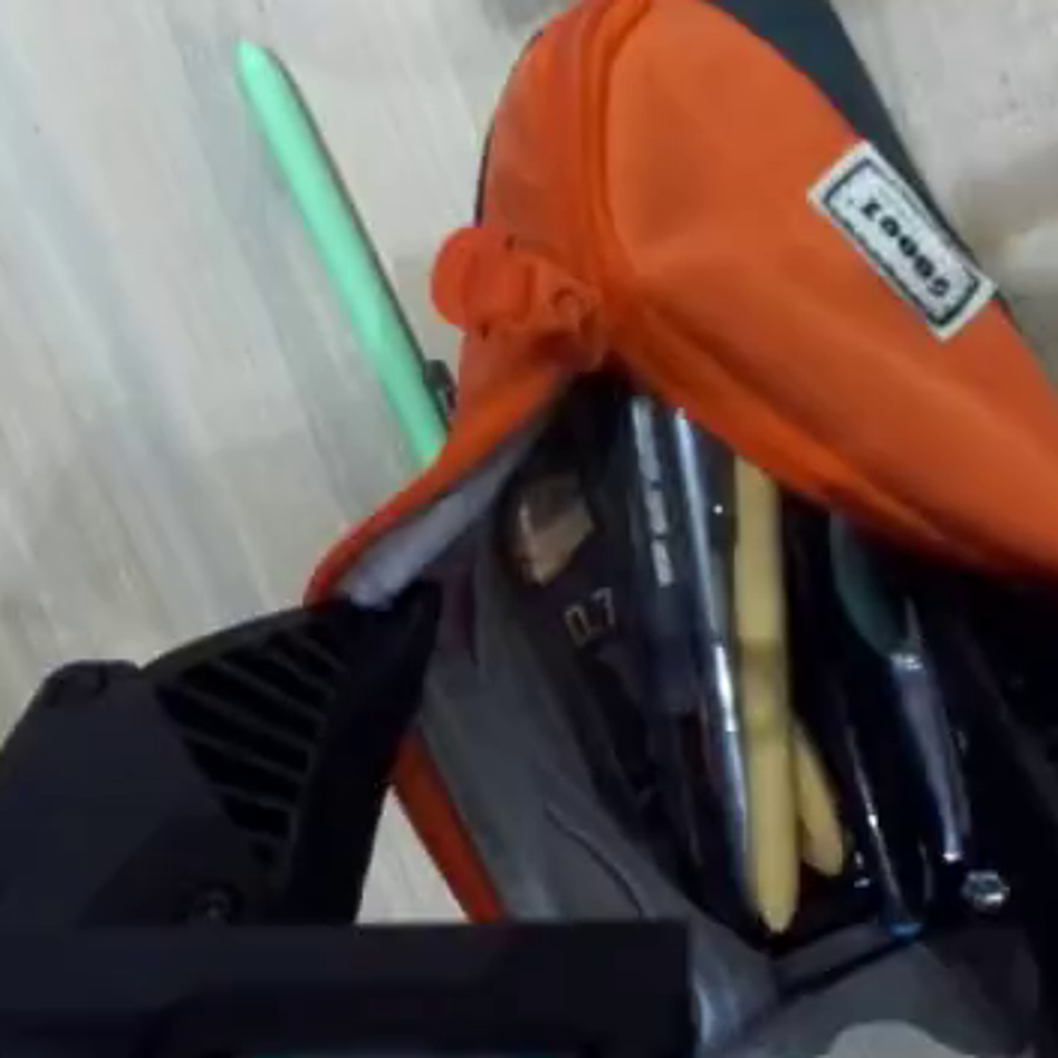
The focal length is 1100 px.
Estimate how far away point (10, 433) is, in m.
0.297
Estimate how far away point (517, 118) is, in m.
0.197
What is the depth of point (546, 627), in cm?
24.0
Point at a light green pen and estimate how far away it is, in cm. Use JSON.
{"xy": [280, 109], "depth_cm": 25.6}
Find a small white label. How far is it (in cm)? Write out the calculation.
Pixel: (864, 199)
Endpoints: (834, 165), (973, 315)
Size in pixels = sqrt((973 - 834)**2 + (315 - 165)**2) = 205 px
True size ~ 3.6 cm
Distance from the camera = focal length * true size / size in pixels = 1100 * 3.6 / 205 = 19.3 cm
